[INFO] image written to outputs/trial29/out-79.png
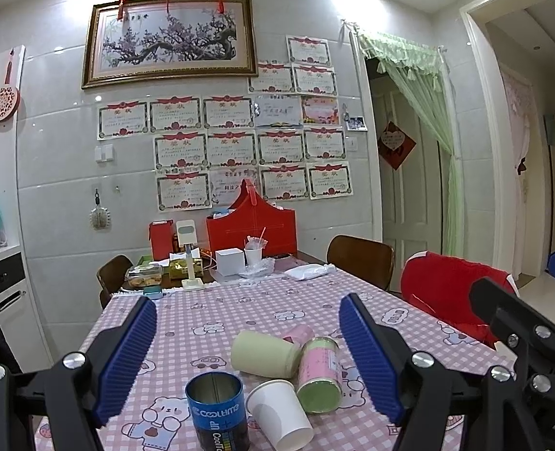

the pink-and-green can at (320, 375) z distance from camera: 38 centimeters
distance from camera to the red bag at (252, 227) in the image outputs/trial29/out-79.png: 137 centimeters
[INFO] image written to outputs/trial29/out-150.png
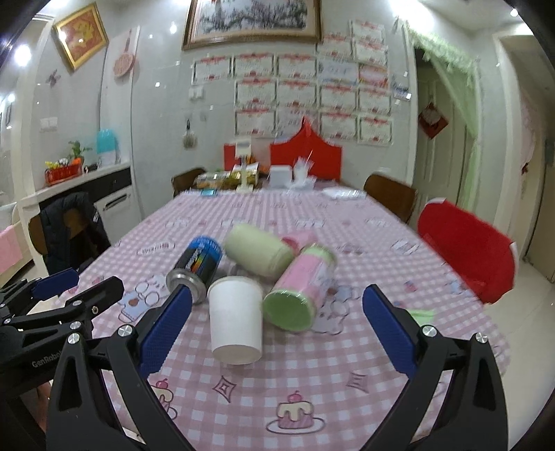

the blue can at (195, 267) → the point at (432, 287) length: 41 centimeters
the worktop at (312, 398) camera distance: 17 centimeters
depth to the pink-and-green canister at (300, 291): 24 centimeters
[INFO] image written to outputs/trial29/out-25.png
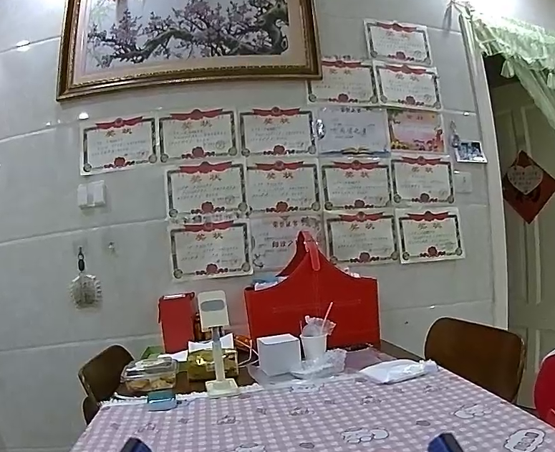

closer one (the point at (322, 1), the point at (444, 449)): The point at (444, 449)
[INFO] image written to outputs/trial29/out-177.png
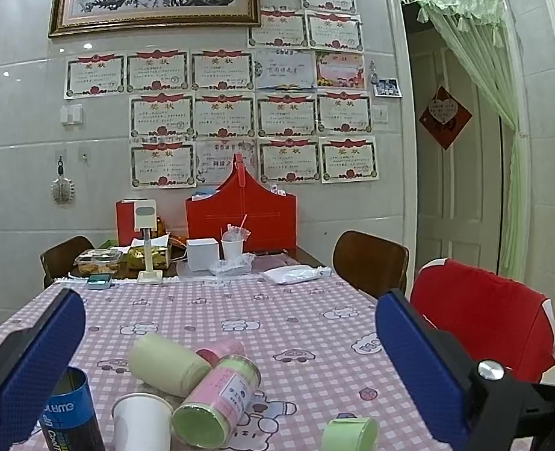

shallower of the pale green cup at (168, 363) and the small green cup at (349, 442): The small green cup
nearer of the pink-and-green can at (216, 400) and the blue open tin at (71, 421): The blue open tin
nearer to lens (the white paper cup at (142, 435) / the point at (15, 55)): The white paper cup at (142, 435)
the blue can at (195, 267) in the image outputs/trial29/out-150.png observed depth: 29 centimeters
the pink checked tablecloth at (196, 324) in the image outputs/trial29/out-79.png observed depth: 71 centimeters
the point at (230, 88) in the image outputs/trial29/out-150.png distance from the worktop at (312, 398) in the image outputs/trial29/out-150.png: 150 centimeters
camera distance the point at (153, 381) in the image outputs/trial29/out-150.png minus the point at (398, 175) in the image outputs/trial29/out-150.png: -122 centimeters
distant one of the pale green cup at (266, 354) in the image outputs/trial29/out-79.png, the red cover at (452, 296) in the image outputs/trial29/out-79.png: The red cover
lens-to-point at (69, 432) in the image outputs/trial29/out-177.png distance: 29 centimeters
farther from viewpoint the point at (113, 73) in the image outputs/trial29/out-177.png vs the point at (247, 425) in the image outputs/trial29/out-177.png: The point at (113, 73) in the image outputs/trial29/out-177.png
